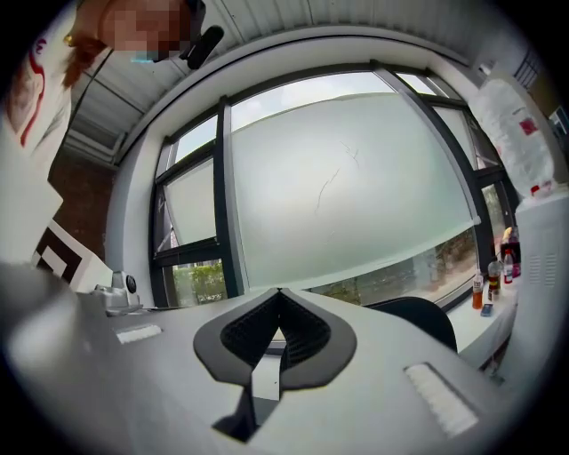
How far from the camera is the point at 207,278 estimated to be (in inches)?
32.53

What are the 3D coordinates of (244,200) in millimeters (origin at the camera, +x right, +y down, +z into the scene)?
(-242, -144, 811)

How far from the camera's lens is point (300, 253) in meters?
0.673

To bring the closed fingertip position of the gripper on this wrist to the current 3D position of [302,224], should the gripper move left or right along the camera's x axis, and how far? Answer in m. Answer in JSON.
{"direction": "right", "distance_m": 0.109}

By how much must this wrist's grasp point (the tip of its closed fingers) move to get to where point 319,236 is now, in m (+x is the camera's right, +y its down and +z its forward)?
(0.191, 0.014, 0.555)

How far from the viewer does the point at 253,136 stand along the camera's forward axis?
34.73 inches

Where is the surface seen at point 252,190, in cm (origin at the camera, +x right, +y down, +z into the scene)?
(-18.6, -20.3, 80.5)

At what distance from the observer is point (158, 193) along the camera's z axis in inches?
39.54

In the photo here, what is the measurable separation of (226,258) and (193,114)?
1.578 meters

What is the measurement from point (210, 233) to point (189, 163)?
64.7 cm

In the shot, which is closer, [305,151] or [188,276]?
[305,151]

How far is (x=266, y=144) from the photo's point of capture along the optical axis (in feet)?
2.756

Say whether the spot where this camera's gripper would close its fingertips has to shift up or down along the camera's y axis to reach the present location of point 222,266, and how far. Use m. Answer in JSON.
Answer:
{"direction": "down", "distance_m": 0.174}

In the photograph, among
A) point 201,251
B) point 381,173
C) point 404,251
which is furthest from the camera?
point 201,251

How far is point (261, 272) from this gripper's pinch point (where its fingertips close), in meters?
0.650

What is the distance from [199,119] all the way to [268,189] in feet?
4.181

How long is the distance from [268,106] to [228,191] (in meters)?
0.831

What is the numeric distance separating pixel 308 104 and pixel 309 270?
3.796 feet

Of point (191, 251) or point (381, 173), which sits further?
point (191, 251)

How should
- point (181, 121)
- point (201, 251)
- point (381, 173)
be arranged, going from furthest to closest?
point (181, 121), point (201, 251), point (381, 173)

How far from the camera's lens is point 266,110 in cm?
91.0

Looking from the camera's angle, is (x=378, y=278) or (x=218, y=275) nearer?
(x=378, y=278)

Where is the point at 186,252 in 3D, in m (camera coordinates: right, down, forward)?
(-0.638, 0.194, 0.766)

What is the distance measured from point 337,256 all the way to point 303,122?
890 millimetres

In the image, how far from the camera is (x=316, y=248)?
2.153 feet

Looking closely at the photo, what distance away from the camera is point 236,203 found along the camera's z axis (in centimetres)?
82.1

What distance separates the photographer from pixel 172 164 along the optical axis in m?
1.130
